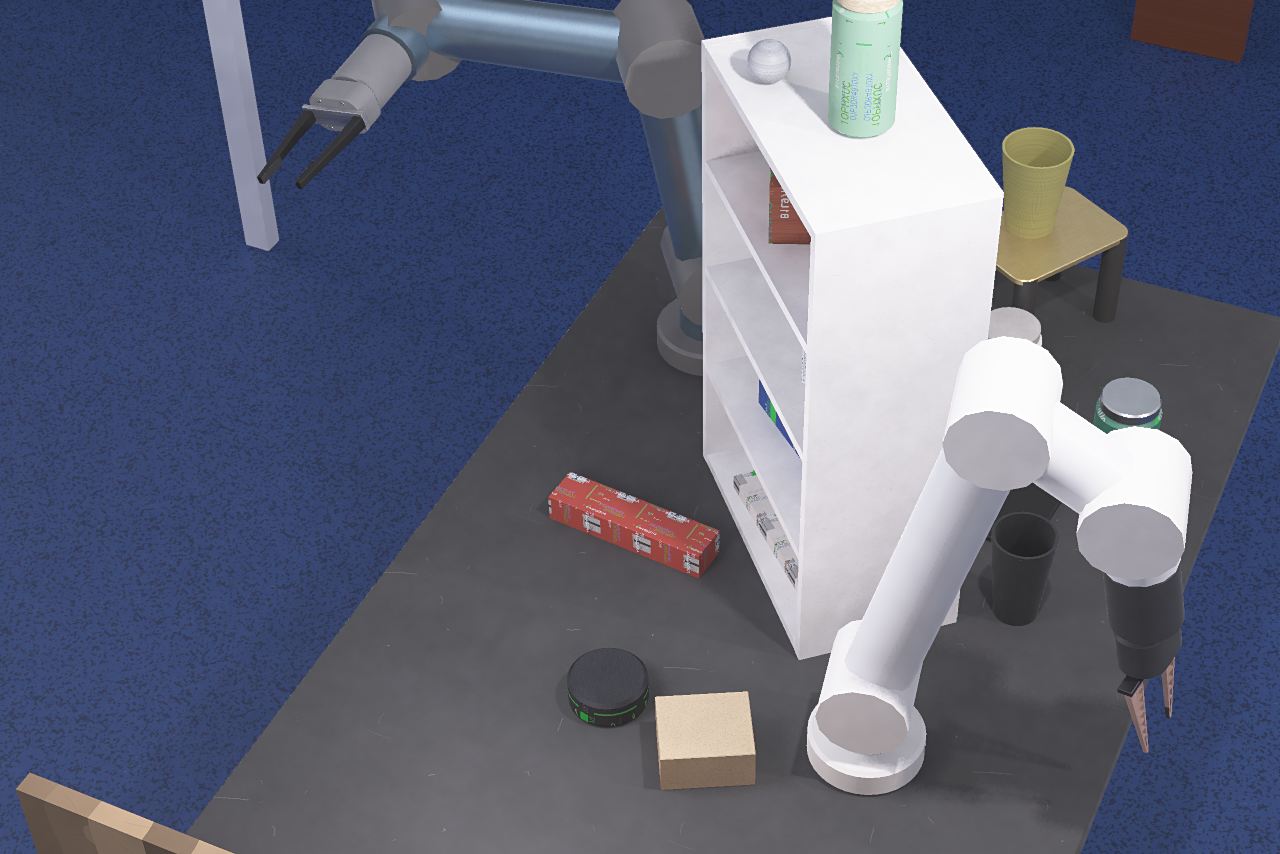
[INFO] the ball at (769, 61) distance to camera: 2.12 m.
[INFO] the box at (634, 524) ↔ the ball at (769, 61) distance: 0.59 m.
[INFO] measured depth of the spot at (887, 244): 2.00 m.
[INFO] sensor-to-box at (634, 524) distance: 2.46 m.
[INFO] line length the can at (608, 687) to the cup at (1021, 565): 0.45 m.
